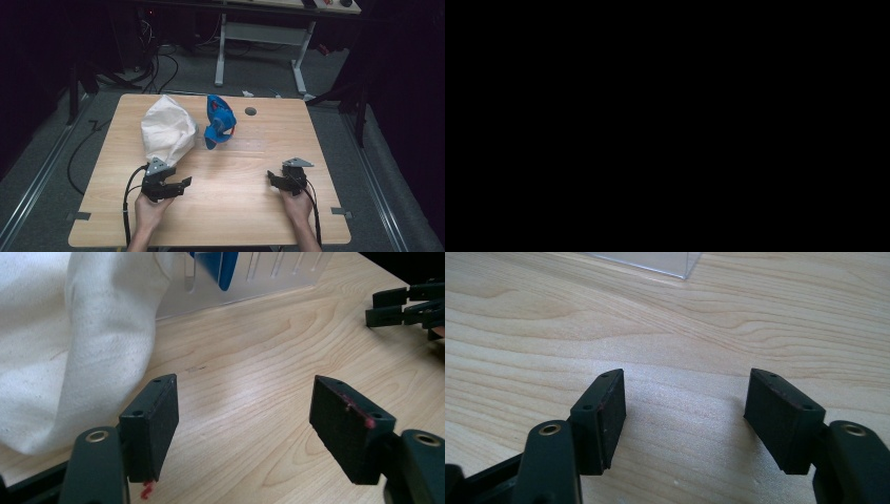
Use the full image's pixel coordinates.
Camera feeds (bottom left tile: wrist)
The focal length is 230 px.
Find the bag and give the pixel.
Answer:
(66, 330)

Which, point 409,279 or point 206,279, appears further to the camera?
point 409,279

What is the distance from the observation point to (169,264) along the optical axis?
0.142m

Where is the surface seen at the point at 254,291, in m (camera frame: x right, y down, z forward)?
(0.040, -0.107, 0.283)

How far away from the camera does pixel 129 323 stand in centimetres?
9.3

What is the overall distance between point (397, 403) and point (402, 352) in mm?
97

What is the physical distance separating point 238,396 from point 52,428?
137 mm

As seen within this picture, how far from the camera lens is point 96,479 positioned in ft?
0.165

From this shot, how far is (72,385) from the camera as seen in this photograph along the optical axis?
8.4 centimetres

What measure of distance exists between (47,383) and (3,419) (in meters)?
0.021

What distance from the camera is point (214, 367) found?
212mm

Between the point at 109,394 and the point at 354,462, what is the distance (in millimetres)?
88

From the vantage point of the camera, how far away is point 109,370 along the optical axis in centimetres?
8.7

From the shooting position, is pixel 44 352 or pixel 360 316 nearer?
pixel 44 352

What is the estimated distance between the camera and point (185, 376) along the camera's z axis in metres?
0.200

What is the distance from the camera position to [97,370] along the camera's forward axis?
85 millimetres

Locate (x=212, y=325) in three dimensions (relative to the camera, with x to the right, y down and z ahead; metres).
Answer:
(-0.011, -0.056, 0.246)

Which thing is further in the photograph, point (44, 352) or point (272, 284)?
point (272, 284)
